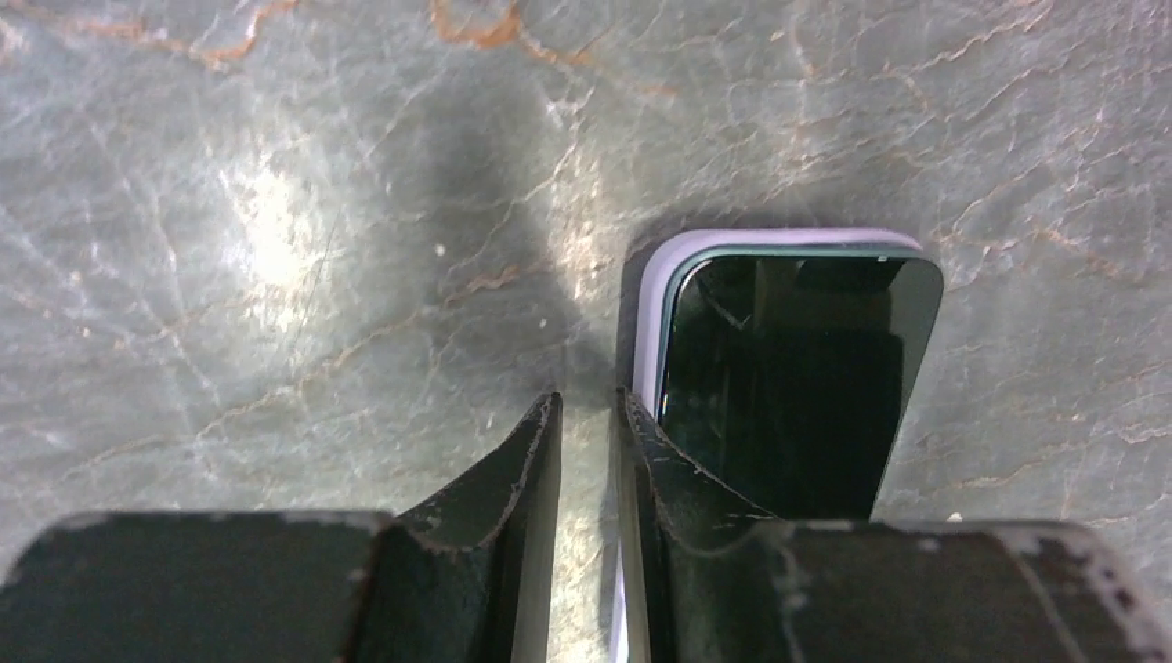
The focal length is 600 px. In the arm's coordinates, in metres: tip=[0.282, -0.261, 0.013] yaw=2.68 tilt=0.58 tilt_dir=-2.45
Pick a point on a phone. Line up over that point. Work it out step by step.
Phone: pixel (787, 318)
Going straight down, the gripper lands at: (584, 399)
Gap right in the image ~ 0.050 m
Gap up in the image ~ 0.021 m
Image right, in the arm's axes = (cos(yaw), sin(yaw)) = (cos(2.68), sin(2.68)) = (-0.895, 0.445)
Image up, in the arm's axes = (-sin(yaw), cos(yaw)) = (-0.445, -0.895)
Move = gap right * image right + gap up * image up = 0.050 * (-0.895, 0.445) + 0.021 * (-0.445, -0.895) = (-0.054, 0.003) m
Goal = tip + move = (0.282, -0.261) + (-0.054, 0.003) = (0.228, -0.258) m
Distance to move = sqrt((-0.054)**2 + 0.003**2) = 0.054 m
Lined up before the move (within 0.02 m)? 0.054 >= 0.02, so no
